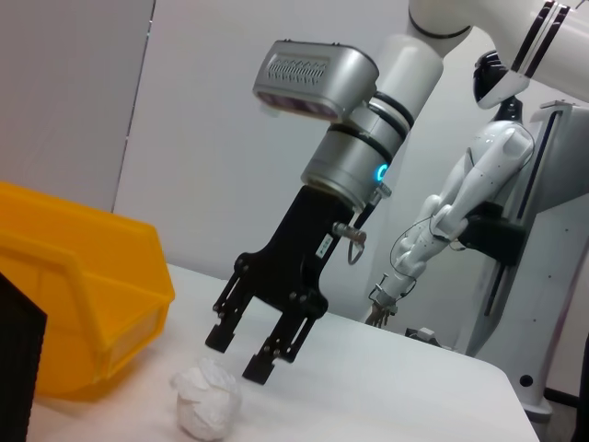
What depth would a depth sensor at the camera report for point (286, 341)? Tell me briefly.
Looks like 0.46 m.
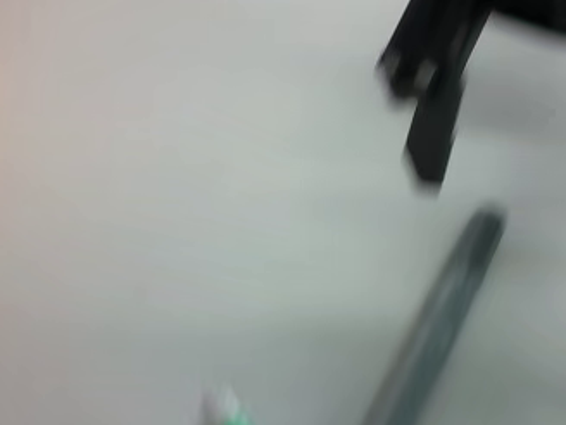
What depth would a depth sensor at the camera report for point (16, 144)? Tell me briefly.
Looks like 0.38 m.
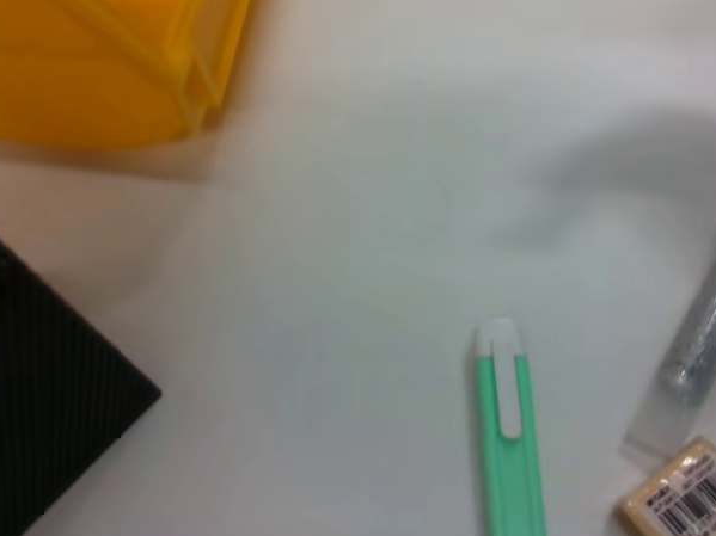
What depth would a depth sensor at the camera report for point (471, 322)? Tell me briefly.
Looks like 0.24 m.
